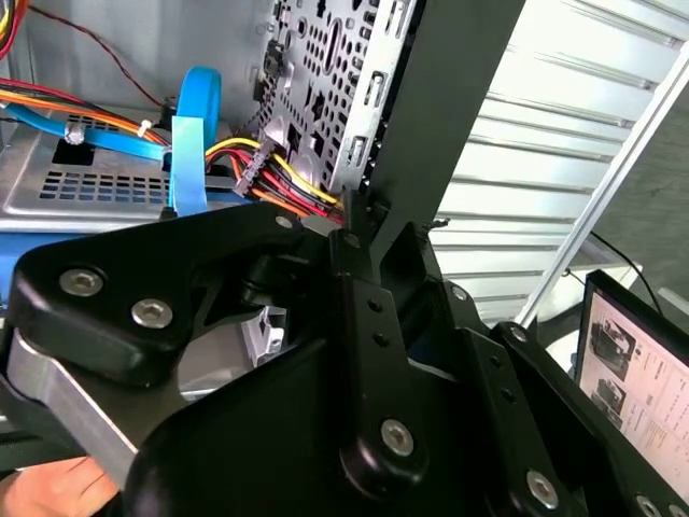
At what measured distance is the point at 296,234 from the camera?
0.112 metres

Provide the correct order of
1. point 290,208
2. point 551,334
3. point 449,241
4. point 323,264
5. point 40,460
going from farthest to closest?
1. point 551,334
2. point 449,241
3. point 40,460
4. point 290,208
5. point 323,264

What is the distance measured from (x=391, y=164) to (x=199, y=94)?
69 millimetres

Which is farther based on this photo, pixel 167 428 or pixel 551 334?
pixel 551 334

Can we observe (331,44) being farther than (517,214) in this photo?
No

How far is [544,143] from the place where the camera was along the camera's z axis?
1.354 ft

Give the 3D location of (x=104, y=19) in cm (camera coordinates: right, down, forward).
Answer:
(-13.4, -13.3, 23.8)

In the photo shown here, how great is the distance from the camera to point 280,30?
0.247m

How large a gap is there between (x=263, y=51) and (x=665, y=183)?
222.1cm

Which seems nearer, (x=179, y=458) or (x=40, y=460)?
(x=179, y=458)

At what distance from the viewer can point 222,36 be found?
0.862 feet

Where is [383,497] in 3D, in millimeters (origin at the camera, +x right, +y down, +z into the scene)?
(6, 35, 61)

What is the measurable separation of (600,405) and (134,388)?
0.894 m

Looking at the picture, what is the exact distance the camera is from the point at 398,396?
72 mm

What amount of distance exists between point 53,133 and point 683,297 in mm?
3391

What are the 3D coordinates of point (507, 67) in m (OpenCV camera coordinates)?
(0.134, -0.154, 0.346)

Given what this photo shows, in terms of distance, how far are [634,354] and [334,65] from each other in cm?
66.4

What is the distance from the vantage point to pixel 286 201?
6.09 inches

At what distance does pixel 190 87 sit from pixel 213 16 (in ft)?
0.565

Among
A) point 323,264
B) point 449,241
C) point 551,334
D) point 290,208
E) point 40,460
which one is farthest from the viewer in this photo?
point 551,334

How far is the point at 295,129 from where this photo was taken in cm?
22.2

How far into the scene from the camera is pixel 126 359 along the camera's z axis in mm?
64

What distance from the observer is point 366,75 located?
0.136 m
